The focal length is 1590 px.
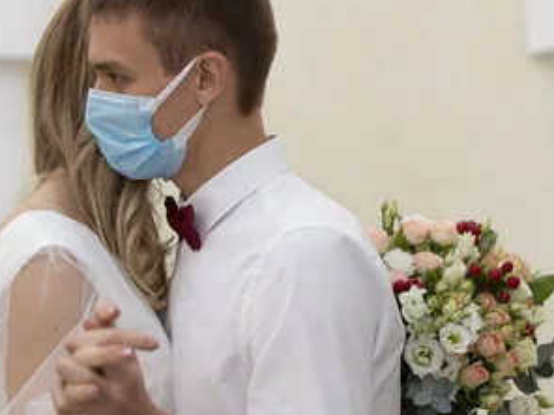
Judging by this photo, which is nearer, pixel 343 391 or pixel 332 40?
pixel 343 391

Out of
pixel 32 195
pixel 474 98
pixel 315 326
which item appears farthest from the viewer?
pixel 474 98

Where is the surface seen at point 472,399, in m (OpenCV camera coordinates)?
(0.34, 0.33, 2.73)

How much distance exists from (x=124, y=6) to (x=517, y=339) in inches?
37.3

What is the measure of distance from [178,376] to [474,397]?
2.17 feet

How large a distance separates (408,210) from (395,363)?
188 centimetres

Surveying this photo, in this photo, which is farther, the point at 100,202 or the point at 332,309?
the point at 100,202

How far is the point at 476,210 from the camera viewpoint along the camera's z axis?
4183 mm

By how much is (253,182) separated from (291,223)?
0.16 metres

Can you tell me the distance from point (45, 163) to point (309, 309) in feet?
2.31

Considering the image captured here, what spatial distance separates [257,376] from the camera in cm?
210

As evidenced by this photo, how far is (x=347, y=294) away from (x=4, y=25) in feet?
8.14

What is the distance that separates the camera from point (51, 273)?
7.55 feet

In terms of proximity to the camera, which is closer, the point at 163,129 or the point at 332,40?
the point at 163,129

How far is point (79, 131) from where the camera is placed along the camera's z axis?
8.46 ft

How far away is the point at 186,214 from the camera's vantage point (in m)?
2.36

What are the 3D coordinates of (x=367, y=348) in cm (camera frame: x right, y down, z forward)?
(12, 19, 217)

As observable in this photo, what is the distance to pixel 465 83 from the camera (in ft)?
13.7

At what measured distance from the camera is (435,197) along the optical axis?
420 centimetres

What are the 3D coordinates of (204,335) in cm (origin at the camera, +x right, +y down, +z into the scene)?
(-10, 18, 223)

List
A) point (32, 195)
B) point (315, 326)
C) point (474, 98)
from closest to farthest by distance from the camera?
1. point (315, 326)
2. point (32, 195)
3. point (474, 98)

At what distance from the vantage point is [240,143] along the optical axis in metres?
2.37

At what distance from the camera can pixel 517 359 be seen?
274cm
